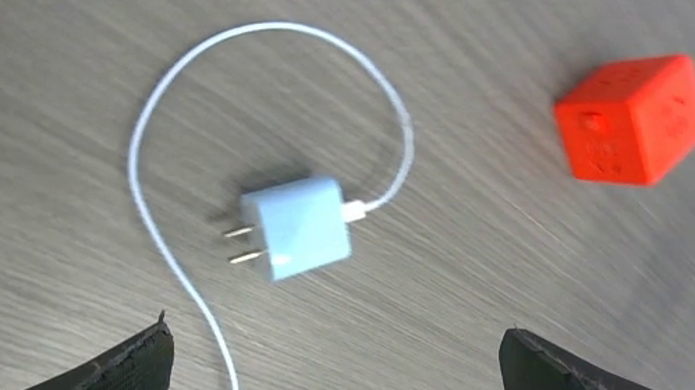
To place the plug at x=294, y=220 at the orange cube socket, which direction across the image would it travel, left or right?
Right

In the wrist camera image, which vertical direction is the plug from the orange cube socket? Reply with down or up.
Down

